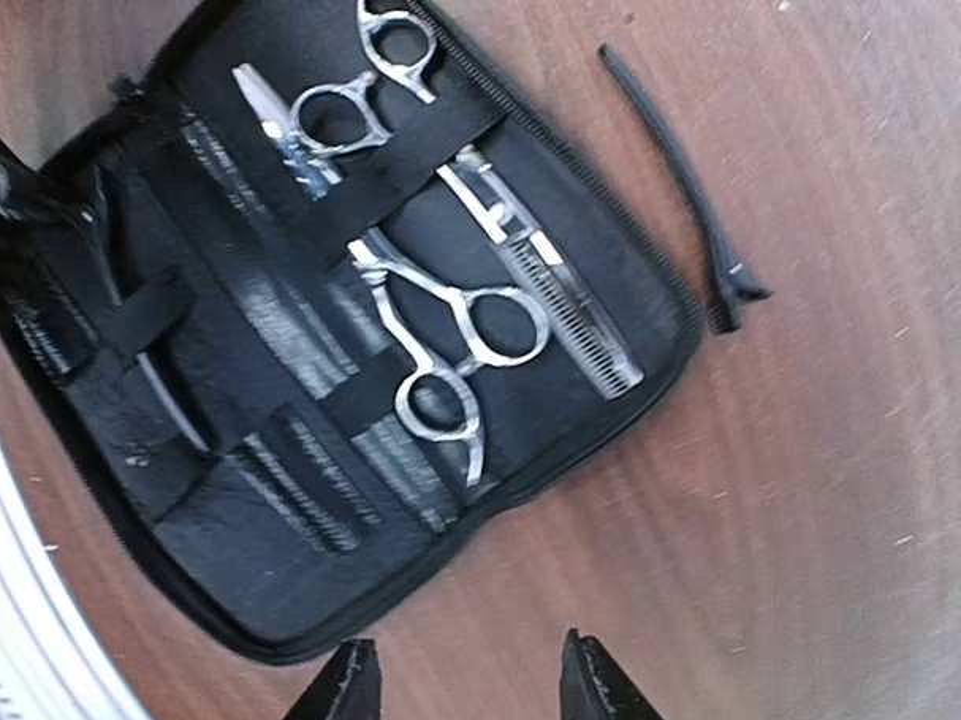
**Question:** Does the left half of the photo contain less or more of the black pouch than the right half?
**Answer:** more

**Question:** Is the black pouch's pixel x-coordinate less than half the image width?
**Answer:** yes

